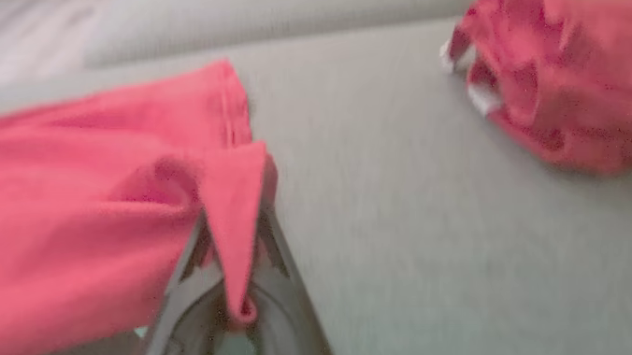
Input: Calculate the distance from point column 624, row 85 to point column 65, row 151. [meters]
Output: 0.267 meters
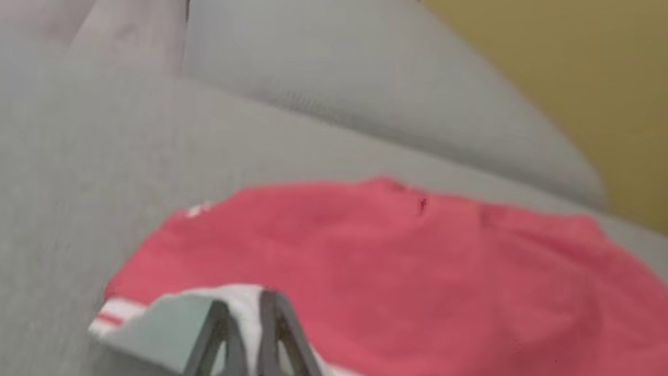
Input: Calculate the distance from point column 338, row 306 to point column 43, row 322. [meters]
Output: 0.101 meters
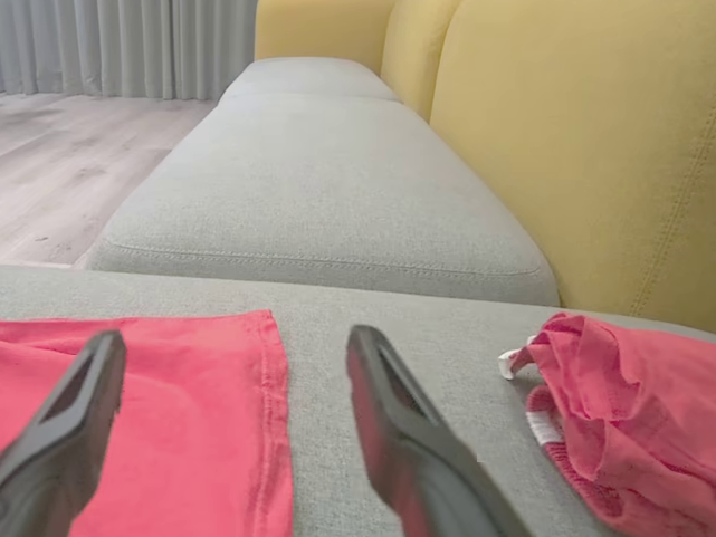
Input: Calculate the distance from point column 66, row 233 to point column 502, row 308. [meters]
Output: 1.302 meters
